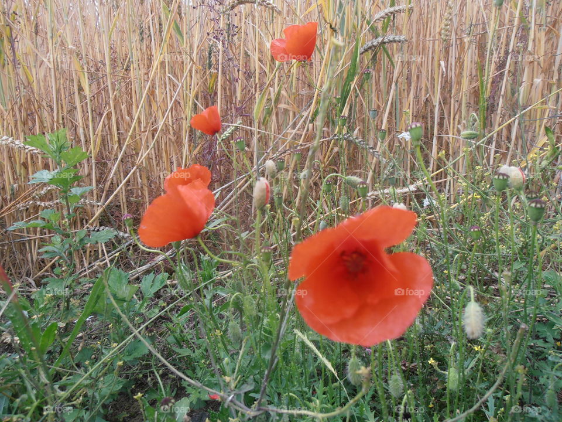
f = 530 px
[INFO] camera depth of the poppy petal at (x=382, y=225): 24.6 centimetres.
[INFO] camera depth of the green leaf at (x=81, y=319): 36.1 centimetres.
